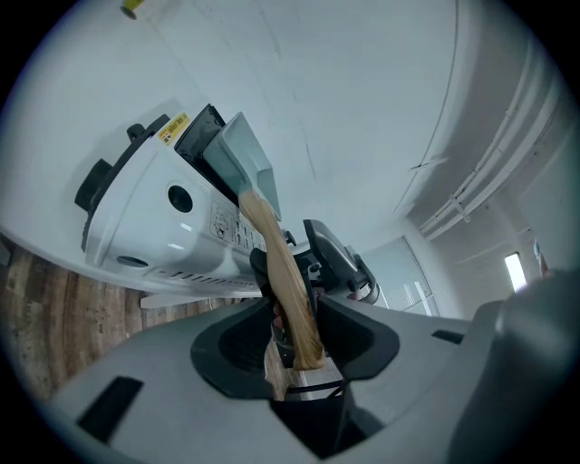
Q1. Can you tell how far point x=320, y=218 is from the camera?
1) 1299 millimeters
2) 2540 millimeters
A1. 1)

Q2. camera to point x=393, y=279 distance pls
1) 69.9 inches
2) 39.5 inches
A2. 1)

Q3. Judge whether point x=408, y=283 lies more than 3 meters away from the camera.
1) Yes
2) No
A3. 2)

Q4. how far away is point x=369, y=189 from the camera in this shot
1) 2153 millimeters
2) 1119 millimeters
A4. 2)

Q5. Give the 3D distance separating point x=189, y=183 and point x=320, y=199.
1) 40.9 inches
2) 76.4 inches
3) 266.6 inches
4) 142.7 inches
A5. 1)

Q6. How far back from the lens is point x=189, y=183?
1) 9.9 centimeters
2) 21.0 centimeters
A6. 1)

